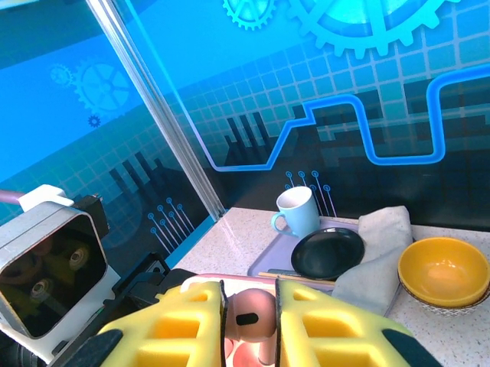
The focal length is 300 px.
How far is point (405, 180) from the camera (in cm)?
57.1
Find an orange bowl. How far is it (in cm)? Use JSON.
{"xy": [445, 271], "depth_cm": 45.3}
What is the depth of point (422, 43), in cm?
43.1
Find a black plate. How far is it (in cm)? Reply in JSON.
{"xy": [329, 251], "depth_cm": 61.8}
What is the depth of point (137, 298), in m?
0.16
